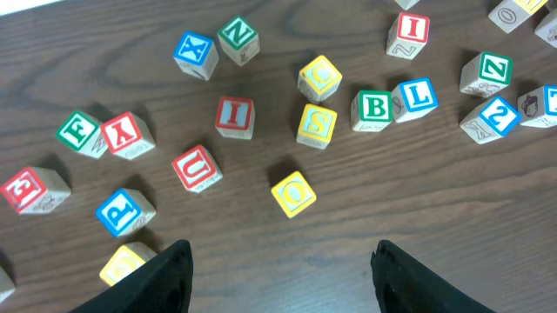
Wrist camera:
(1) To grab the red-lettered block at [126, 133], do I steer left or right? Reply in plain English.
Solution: To grasp the red-lettered block at [126, 133], the jaws have to slide left.
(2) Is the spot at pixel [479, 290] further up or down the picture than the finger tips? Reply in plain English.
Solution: In the picture, the spot at pixel [479, 290] appears further down.
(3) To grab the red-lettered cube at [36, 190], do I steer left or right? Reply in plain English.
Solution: To grasp the red-lettered cube at [36, 190], the jaws have to slide left.
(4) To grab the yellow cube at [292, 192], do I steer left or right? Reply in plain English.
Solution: To grasp the yellow cube at [292, 192], the jaws have to slide right.
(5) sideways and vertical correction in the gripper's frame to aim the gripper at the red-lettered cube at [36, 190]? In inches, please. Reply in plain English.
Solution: Aligning the claw with the red-lettered cube at [36, 190] in the end effector's frame takes 8.2 in left and 2.3 in down.
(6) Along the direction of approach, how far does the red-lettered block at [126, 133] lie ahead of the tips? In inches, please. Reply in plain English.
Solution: Along the gripper's pointing direction, the red-lettered block at [126, 133] lies ahead of the fingertips by 6.4 in.
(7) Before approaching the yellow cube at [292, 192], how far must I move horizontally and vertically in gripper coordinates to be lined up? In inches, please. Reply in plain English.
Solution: To center the yellow cube at [292, 192] on the tool axis, the gripper moves 0.4 in right and 2.4 in down.
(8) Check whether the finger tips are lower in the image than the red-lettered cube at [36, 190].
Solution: Yes.
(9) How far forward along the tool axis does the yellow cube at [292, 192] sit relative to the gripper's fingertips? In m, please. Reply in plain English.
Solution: Moving straight along its axis, the tool tip reaches the level of the yellow cube at [292, 192] after 0.132 m.
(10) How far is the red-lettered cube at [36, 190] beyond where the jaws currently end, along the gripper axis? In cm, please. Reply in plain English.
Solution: To be level with the red-lettered cube at [36, 190], the gripper must still advance 13.1 cm.
